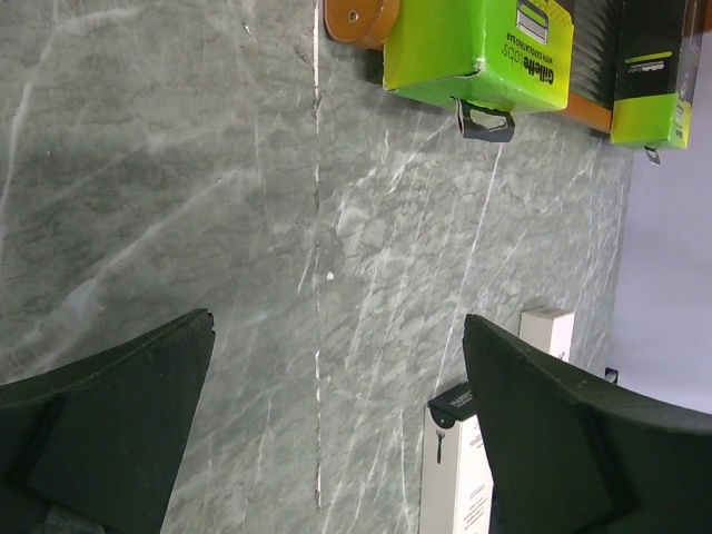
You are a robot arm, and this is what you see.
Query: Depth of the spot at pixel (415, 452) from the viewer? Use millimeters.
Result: I'd estimate 333 mm.
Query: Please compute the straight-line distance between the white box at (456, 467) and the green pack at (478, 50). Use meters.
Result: My estimate is 0.27 m.
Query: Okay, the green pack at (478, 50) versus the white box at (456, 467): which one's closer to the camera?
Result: It looks like the green pack is nearer.
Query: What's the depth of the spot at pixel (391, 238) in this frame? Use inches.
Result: About 11 in.
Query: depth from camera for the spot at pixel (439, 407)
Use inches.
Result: 13 in, roughly.
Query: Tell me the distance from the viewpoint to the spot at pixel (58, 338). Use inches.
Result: It's 6 in away.
